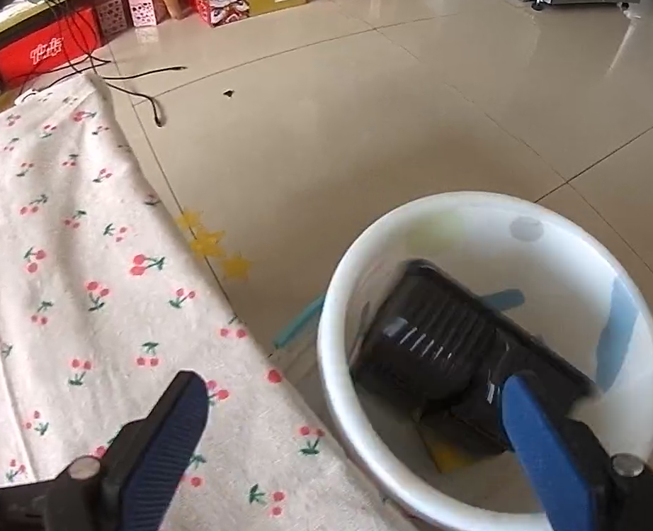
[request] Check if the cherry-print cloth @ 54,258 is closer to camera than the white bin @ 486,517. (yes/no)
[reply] no
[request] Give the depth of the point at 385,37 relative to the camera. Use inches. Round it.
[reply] It's roughly 36 inches from the lens.
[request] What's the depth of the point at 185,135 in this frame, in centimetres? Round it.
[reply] Looks like 71 centimetres.
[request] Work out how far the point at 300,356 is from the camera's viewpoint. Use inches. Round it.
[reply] The point at 300,356 sits about 20 inches away.
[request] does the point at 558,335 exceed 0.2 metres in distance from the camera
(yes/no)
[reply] yes
